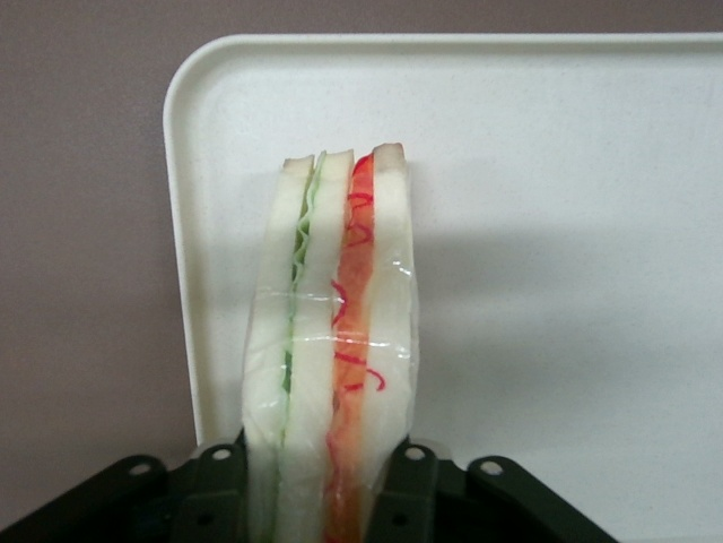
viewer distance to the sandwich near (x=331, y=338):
125 millimetres
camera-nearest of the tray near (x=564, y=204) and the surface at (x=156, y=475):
the surface at (x=156, y=475)
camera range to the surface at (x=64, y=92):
181 millimetres
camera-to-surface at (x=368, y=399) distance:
121 millimetres
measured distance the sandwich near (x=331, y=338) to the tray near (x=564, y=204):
133 millimetres
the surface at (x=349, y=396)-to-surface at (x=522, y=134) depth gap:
69 millimetres
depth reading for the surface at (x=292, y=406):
121 millimetres
